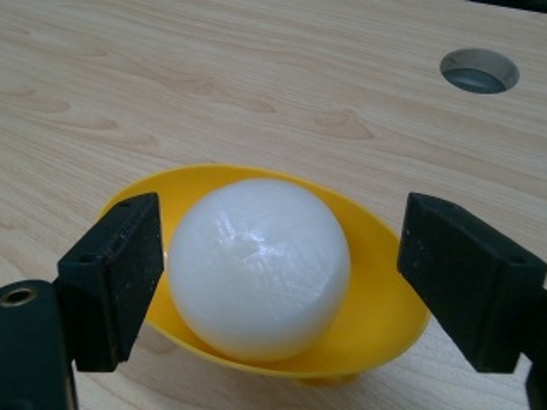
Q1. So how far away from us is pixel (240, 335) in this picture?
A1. 11.7 cm.

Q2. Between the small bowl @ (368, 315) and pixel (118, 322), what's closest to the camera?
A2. Pixel (118, 322).

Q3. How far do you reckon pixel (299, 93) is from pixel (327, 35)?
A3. 7.3 cm.

